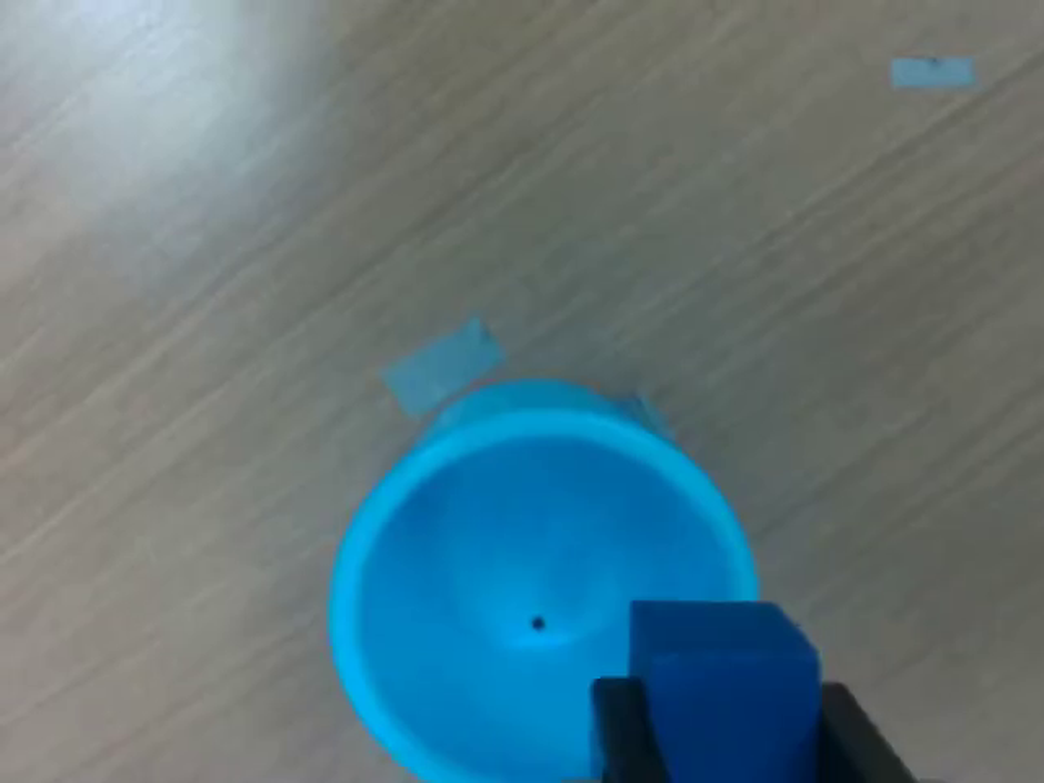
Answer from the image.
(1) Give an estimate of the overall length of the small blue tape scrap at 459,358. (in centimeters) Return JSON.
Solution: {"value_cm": 3.4}
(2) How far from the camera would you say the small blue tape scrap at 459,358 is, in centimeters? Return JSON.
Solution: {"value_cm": 29.4}
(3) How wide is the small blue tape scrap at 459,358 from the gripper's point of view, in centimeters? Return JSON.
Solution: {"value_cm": 1.6}
